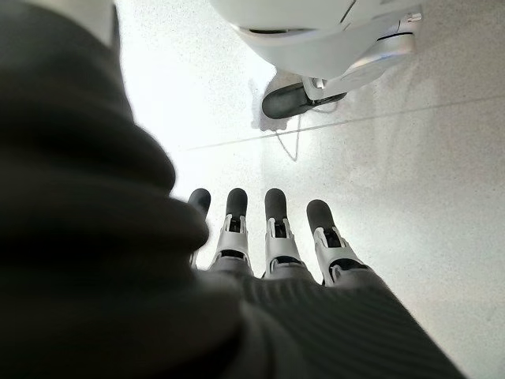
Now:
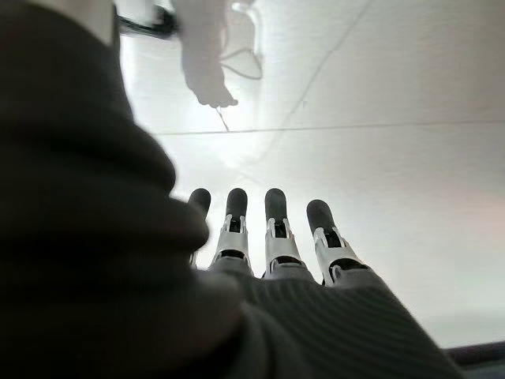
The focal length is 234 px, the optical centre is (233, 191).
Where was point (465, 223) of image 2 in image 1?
out of view
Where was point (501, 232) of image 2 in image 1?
out of view
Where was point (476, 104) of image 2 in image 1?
out of view
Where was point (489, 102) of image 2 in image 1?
out of view
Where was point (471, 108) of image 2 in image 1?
out of view
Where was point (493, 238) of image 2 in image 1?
out of view
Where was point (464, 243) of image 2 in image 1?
out of view
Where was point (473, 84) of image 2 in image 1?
out of view
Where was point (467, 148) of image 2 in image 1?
out of view
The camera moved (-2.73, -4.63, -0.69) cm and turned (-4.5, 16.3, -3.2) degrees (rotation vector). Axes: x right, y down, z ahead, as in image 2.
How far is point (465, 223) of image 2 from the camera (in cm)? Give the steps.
In image 1: out of view, so can't triangulate
Estimated depth ≈ 31.3 cm
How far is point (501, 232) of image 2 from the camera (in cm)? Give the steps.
In image 1: out of view, so can't triangulate
Estimated depth ≈ 31.5 cm
